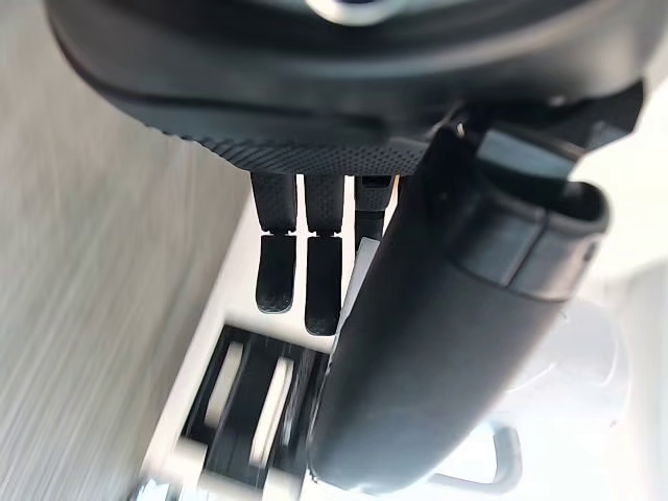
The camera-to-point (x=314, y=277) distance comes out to 13.7cm.
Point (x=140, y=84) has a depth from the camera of 4.4cm.
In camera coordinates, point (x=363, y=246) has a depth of 13.1cm.
